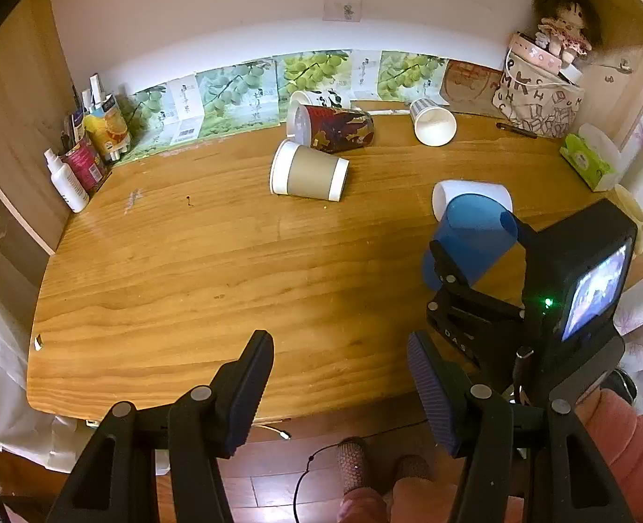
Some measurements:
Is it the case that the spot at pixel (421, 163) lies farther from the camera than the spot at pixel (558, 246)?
yes
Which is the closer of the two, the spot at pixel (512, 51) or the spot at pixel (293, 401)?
the spot at pixel (293, 401)
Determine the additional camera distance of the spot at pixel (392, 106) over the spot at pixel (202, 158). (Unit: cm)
about 8.0 cm
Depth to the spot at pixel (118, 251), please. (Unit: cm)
about 31.8 cm
